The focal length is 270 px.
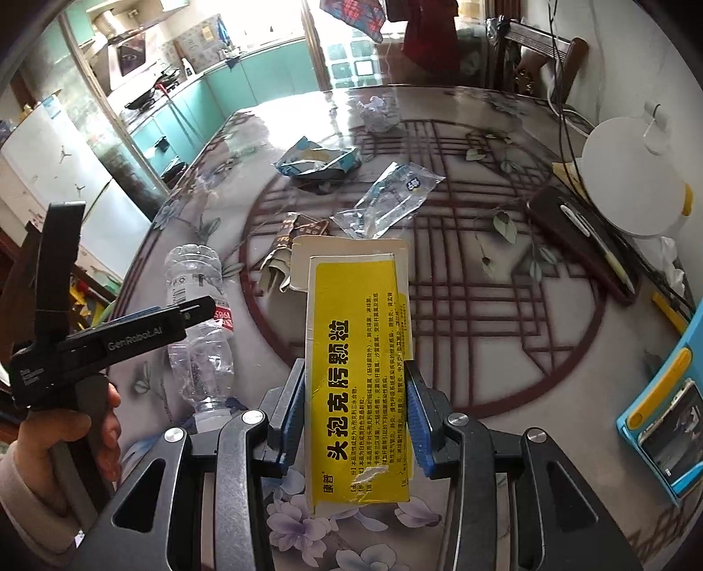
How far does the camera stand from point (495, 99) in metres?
0.394

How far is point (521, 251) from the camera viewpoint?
0.227 m

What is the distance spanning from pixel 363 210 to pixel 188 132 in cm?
229.2

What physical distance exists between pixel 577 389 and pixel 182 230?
0.502 m

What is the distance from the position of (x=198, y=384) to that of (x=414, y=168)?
0.293 m

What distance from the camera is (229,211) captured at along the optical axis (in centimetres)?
32.7

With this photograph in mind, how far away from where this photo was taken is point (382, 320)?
109 mm

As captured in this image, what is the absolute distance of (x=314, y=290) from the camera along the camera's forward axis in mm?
114

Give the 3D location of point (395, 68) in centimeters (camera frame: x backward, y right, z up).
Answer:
(-75.2, 16.3, 86.8)

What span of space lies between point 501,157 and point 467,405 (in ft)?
1.054

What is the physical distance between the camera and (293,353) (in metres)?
0.219

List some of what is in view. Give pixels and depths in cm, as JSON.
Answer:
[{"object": "yellow box", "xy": [360, 374], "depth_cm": 10.2}]

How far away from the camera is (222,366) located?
0.206 meters

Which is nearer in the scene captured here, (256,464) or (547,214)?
(256,464)

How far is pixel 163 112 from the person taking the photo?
1341 millimetres

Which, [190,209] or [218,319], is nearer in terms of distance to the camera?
[218,319]

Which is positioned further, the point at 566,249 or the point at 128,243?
the point at 128,243

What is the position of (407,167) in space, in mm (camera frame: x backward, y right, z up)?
(-256, 57, 134)
